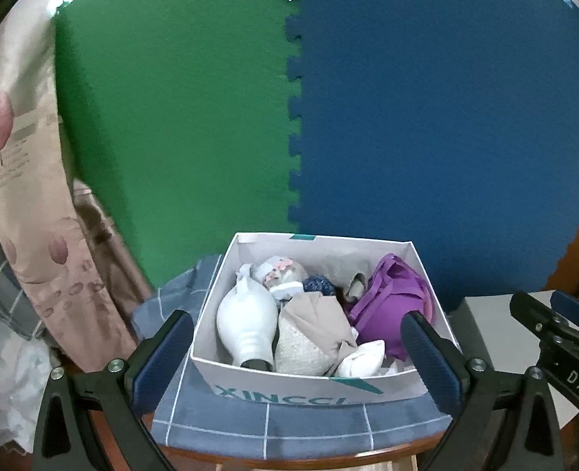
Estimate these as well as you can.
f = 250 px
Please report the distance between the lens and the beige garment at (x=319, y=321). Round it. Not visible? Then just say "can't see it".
25 cm

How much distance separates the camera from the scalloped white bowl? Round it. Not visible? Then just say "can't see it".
can't see it

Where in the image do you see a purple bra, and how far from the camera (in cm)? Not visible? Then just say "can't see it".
(x=386, y=309), 28 cm

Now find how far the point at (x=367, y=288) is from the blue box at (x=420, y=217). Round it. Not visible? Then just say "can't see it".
can't see it

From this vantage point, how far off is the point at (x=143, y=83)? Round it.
37 cm

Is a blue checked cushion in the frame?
yes

